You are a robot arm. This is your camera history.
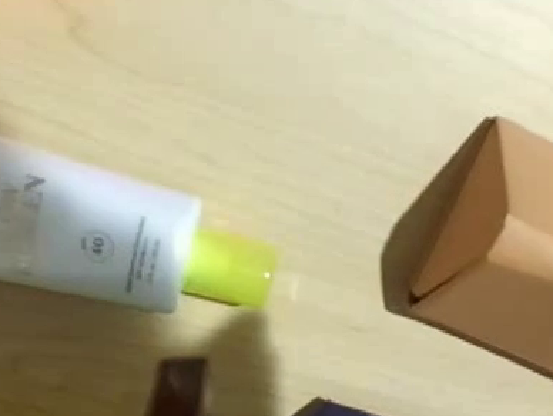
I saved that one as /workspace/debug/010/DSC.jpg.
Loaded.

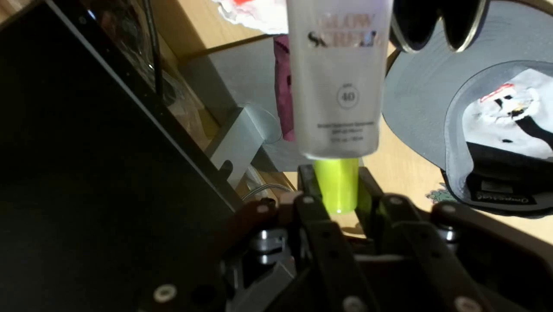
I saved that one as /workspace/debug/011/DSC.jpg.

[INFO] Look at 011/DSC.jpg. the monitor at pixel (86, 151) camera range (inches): 8.5
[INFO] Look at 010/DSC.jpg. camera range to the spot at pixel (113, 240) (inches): 13.0
